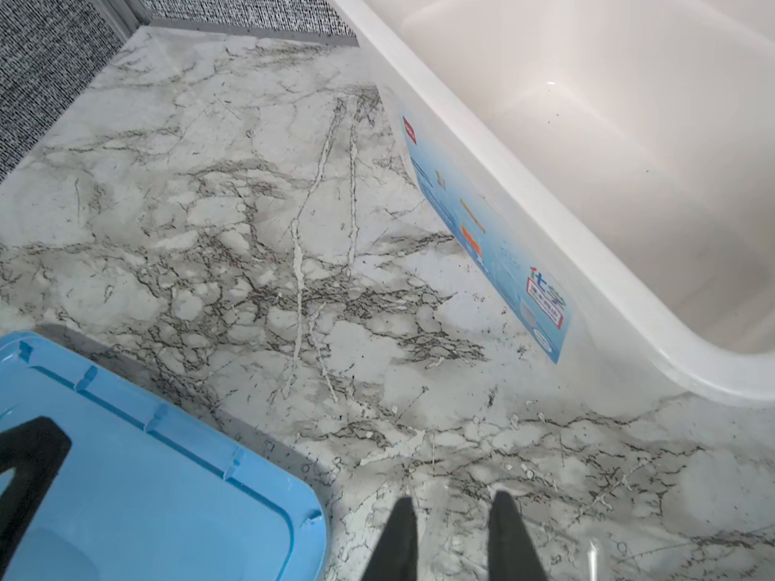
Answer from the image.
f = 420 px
Which half of the picture (right or left) would you mask so that the lid at x=169, y=557 disappears? -> Left
Holding the lid at x=169, y=557 still, which way must the gripper be shifted, left or right as the camera sees it, to end up at the lid at x=169, y=557? -> Left
